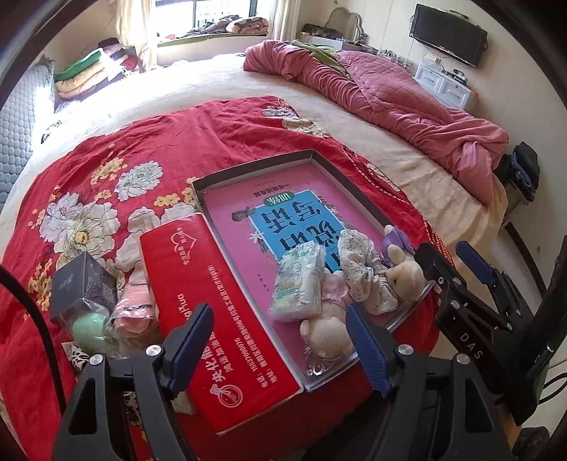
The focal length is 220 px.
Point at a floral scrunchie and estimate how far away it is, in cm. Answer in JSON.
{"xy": [358, 270], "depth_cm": 21.6}
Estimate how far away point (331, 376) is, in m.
0.17
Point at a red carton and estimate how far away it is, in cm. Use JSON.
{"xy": [227, 313], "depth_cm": 14.7}
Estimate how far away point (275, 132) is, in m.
0.41
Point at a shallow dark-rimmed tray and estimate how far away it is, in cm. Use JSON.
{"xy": [320, 158], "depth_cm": 35.9}
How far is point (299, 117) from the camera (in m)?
0.53
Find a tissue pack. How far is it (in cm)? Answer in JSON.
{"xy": [299, 284], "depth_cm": 20.1}
